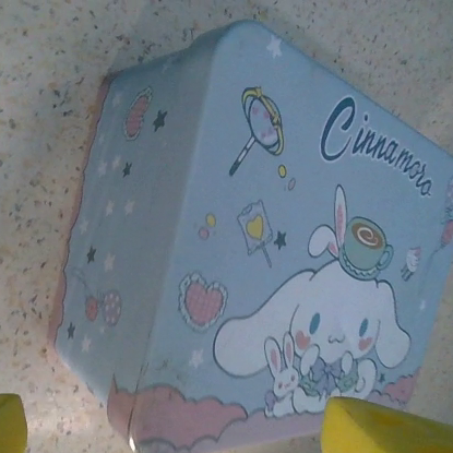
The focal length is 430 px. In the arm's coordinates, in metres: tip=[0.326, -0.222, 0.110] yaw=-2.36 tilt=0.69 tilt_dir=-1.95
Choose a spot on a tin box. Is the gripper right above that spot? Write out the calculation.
Tin box: at (254, 218)
Going straight down, the gripper lands at: (26, 304)
Gap right in the picture ≈ 0.046 m
Gap up in the picture ≈ 0.039 m
Picture right, in the arm's axes = (cos(yaw), sin(yaw)) = (cos(-2.36), sin(-2.36)) = (-0.710, -0.704)
Picture up, in the arm's axes = (-sin(yaw), cos(yaw)) = (0.704, -0.710)
Move = gap right · picture right + gap up · picture up = 0.046 · (-0.710, -0.704) + 0.039 · (0.704, -0.710) = (-0.005, -0.060) m
Target = tip + move = (0.326, -0.222) + (-0.005, -0.060) = (0.321, -0.282) m
Length of the move = √((-0.005)² + (-0.060)²) = 0.060 m
Lined up (within 0.02 m)? 0.060 ≥ 0.02, so no
